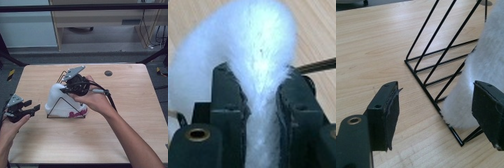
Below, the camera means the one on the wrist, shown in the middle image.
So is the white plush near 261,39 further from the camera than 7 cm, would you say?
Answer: yes
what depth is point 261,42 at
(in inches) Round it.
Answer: 5
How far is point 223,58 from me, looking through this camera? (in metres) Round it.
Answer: 0.13
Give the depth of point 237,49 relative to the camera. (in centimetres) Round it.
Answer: 12
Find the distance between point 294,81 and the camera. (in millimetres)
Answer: 98
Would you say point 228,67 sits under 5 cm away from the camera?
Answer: no
